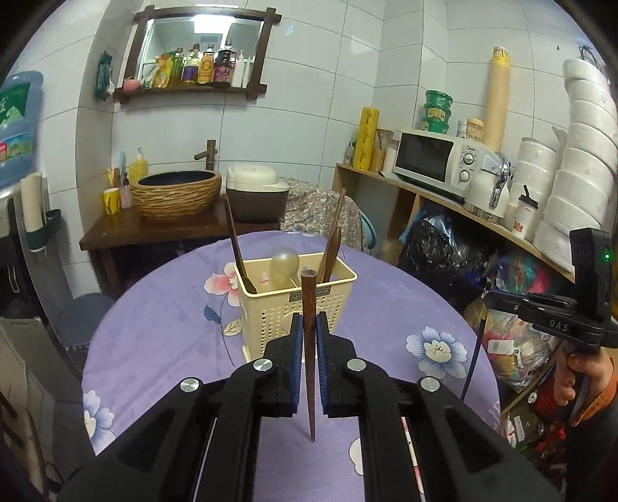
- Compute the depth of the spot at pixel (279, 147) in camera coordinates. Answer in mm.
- about 1180 mm
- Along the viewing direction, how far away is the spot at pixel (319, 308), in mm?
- about 293 mm
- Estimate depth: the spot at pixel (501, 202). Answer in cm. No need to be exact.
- about 59 cm
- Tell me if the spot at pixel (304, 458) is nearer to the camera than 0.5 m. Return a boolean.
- true
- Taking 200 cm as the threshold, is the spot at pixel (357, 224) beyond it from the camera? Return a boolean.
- false
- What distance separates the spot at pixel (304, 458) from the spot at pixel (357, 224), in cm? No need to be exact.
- about 95 cm
